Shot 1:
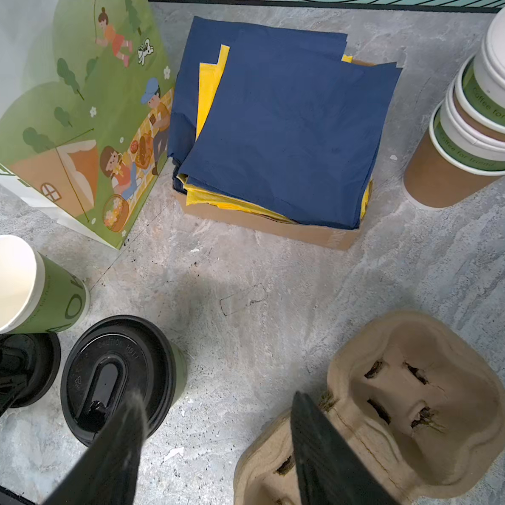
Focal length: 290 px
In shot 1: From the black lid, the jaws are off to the right as seen in the photo.
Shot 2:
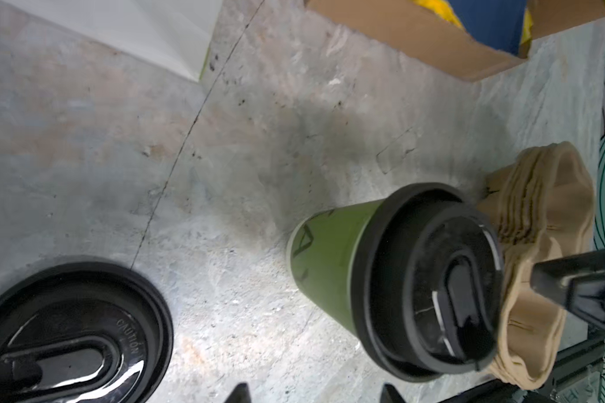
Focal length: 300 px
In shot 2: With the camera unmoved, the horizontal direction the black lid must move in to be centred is left.
